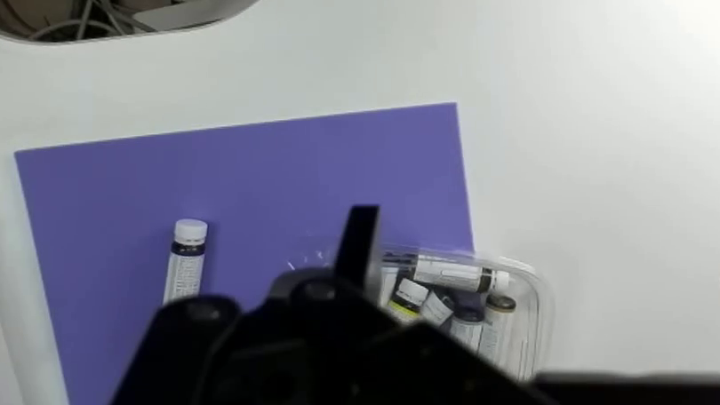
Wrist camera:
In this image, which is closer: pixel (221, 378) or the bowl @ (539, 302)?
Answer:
Pixel (221, 378)
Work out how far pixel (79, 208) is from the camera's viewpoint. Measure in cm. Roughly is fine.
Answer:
About 51 centimetres
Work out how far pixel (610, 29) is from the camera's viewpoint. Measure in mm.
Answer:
About 467 millimetres
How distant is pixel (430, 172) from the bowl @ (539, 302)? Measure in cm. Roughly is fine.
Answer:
About 14 centimetres
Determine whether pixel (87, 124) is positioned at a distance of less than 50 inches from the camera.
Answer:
Yep
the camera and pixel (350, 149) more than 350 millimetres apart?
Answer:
Yep
